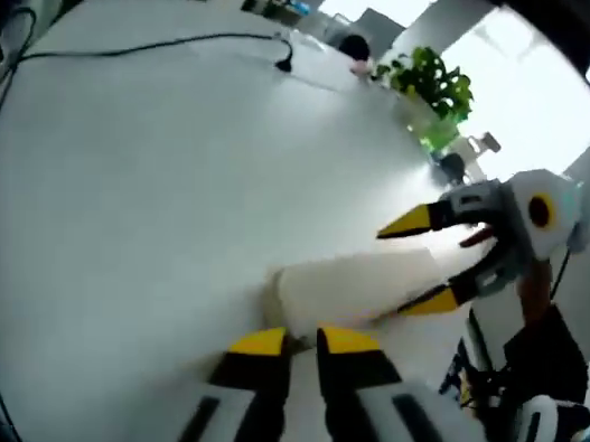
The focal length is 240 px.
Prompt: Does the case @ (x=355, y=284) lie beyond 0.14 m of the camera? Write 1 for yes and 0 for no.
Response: 1

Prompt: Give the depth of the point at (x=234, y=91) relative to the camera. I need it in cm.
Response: 27.8 cm

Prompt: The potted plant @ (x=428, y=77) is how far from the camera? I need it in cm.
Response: 70.2 cm

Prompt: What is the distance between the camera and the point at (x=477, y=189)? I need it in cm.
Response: 15.2 cm

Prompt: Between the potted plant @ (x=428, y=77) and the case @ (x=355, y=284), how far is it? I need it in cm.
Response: 95.5 cm

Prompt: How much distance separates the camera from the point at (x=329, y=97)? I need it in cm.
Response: 45.8 cm

